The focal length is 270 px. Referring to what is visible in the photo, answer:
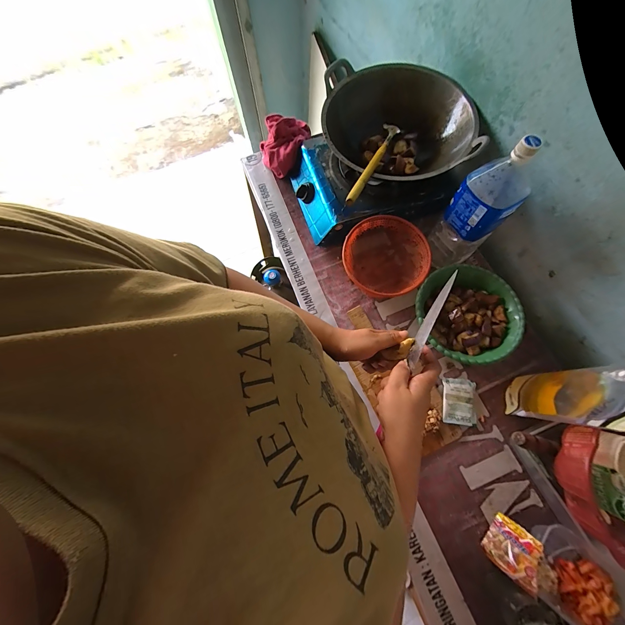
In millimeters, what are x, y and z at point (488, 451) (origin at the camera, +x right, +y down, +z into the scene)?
(362, 286, 549)

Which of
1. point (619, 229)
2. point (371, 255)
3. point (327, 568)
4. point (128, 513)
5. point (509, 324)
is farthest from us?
point (371, 255)

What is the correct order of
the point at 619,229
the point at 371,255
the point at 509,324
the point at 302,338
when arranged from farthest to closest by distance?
1. the point at 371,255
2. the point at 509,324
3. the point at 619,229
4. the point at 302,338

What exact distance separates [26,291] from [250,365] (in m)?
0.116

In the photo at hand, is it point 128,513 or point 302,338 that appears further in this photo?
point 302,338

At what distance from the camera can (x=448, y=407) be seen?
56.9 centimetres

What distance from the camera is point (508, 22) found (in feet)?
1.514

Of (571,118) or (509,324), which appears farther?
(509,324)

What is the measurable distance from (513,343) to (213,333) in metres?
0.602

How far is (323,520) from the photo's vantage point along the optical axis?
0.154 meters

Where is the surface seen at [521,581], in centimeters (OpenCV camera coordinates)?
(34.6, 44.6, 44.3)

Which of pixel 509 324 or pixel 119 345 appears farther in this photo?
pixel 509 324

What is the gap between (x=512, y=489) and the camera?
1.726 feet

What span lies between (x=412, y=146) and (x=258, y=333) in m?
0.668

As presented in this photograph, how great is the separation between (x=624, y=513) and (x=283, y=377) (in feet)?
1.929

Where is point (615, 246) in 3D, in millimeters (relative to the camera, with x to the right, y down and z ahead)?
(526, -114, 464)

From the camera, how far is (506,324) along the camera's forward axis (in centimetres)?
57.3

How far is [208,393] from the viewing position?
15.8 cm

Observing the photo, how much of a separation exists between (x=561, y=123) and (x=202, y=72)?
95.05 inches

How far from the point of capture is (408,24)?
2.063ft

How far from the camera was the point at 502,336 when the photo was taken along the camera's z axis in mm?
564

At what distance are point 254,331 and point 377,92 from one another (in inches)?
27.82

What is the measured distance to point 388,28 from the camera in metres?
0.690
